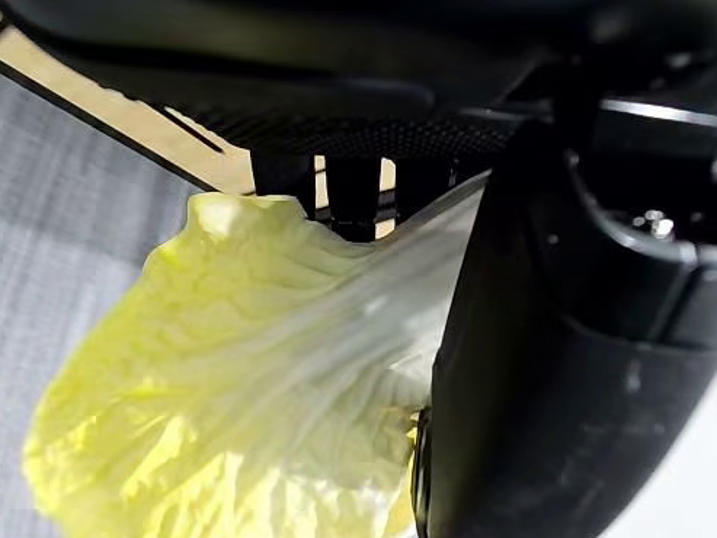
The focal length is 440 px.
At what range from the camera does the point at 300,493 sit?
0.106m

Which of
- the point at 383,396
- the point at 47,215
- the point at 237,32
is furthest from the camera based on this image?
the point at 47,215

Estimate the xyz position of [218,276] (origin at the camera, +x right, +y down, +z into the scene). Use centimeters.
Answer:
(-3.7, 0.2, 12.1)

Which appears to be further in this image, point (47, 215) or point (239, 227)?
point (47, 215)

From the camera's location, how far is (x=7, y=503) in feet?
2.102

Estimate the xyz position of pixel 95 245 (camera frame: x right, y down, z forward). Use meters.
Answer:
(-0.446, -0.041, 0.800)

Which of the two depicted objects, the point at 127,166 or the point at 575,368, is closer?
the point at 575,368

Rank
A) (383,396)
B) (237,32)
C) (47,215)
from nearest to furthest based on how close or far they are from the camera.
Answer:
(237,32)
(383,396)
(47,215)

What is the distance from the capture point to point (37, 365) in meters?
0.700

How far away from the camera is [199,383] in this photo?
0.122 meters

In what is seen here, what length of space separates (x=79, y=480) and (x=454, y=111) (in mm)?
138

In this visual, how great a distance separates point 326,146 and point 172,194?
0.934 metres

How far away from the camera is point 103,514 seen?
0.399 ft

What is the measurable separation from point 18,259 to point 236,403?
0.756m

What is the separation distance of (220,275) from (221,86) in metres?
0.067

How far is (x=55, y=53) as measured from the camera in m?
0.065

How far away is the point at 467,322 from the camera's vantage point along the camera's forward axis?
0.070m

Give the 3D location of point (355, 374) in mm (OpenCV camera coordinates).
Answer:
(-1, 25, 107)

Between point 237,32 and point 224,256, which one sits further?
point 224,256

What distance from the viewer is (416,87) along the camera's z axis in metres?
0.060

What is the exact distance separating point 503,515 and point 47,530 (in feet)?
2.729

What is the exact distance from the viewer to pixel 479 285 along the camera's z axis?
0.217 feet

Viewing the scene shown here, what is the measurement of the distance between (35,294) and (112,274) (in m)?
0.119
